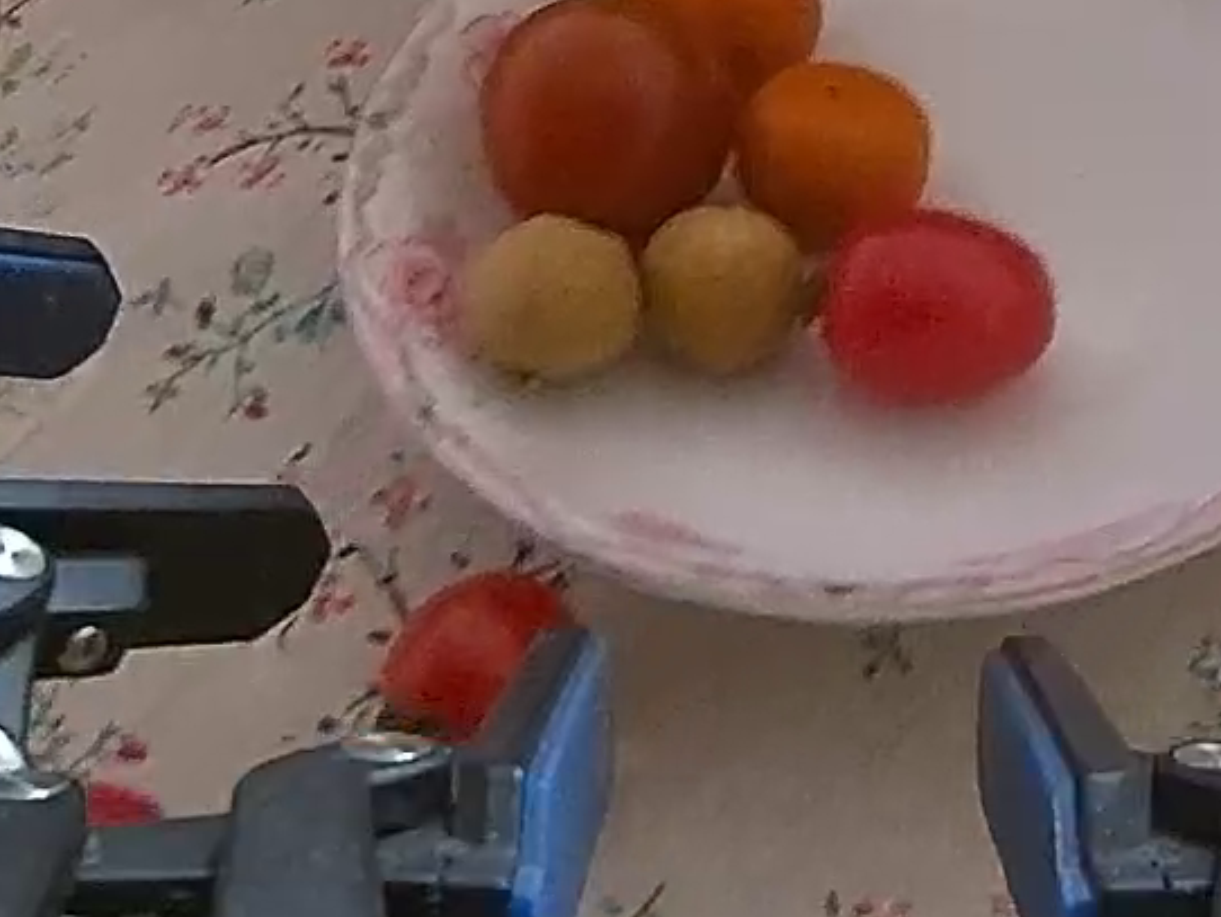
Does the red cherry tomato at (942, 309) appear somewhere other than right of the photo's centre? No
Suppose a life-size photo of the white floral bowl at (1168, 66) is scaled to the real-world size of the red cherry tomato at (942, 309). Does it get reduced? Yes
